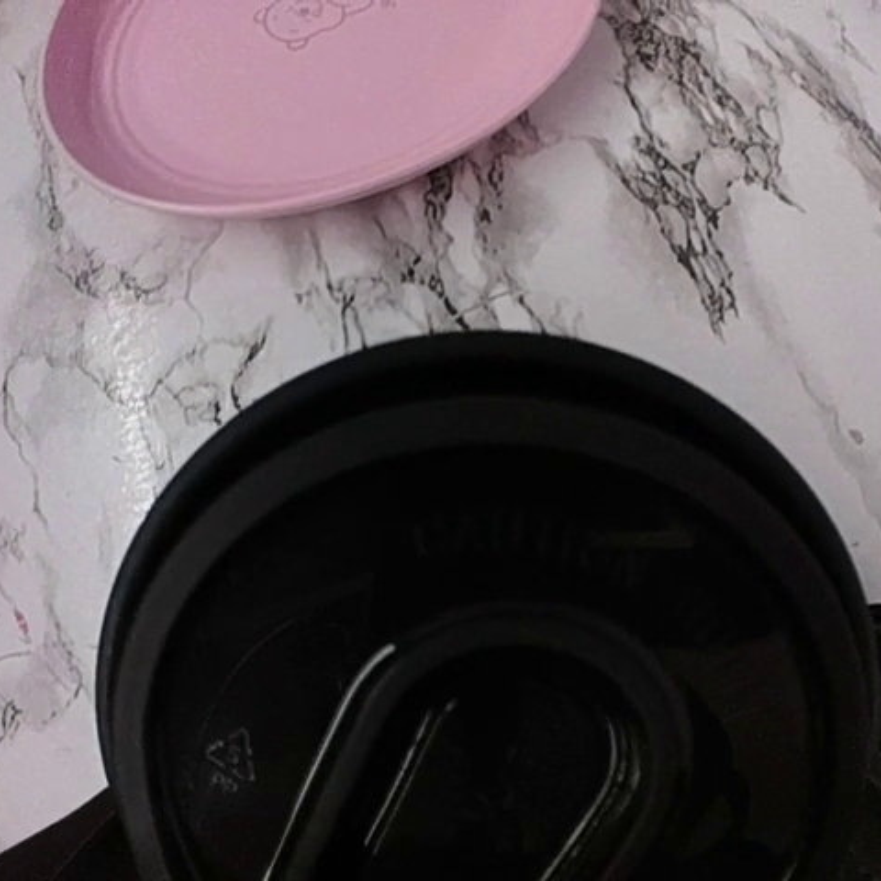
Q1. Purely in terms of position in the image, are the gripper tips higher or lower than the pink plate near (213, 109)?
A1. lower

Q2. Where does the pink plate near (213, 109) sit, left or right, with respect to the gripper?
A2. left

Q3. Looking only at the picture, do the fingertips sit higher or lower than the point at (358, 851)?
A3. higher

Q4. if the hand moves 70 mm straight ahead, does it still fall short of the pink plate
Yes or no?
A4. yes

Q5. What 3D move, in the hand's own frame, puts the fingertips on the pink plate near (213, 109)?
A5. left 97 mm, up 108 mm, forward 147 mm

